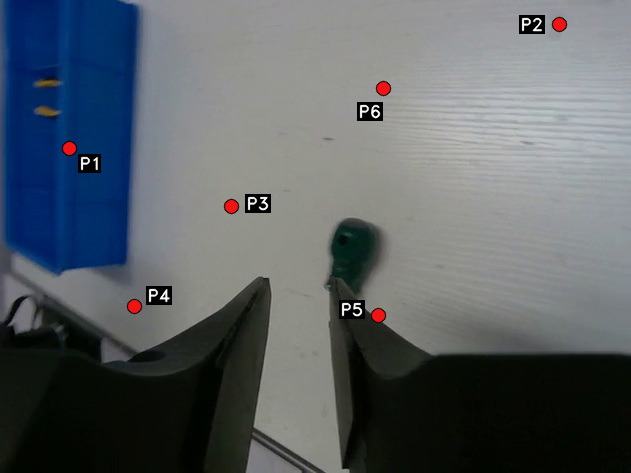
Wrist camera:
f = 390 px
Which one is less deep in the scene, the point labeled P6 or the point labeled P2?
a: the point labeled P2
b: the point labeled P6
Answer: a
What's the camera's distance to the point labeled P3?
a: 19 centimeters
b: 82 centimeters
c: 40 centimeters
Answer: c
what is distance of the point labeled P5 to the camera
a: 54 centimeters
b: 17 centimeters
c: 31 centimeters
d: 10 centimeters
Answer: c
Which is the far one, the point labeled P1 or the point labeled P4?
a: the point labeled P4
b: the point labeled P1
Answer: a
